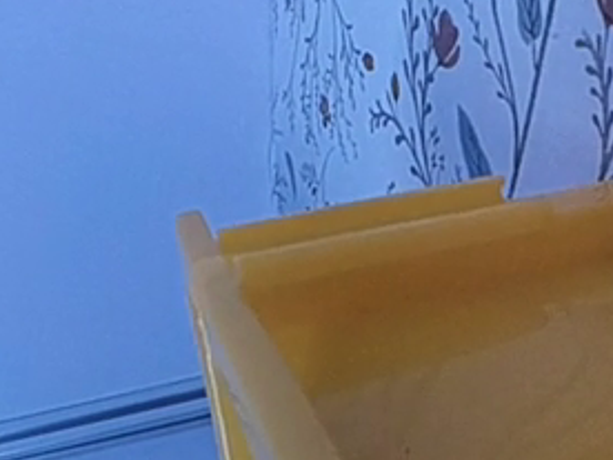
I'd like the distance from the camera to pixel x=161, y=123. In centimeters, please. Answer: 40.7 centimeters
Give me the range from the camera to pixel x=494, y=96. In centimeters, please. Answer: 17.2 centimeters
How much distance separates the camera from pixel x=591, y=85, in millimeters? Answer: 133 millimeters
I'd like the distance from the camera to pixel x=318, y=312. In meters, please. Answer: 0.100 meters
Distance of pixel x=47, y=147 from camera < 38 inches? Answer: yes
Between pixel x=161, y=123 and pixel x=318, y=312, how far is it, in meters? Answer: 0.326 meters
